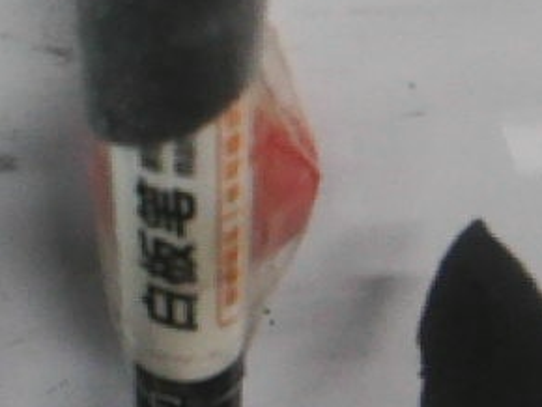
Looking at the surface at (189, 133) and the surface at (376, 224), what sits nearer the lens is the surface at (189, 133).
The surface at (277, 359) is more remote from the camera than the surface at (105, 25) by 73 mm.
The depth at the surface at (357, 208) is 140 mm.
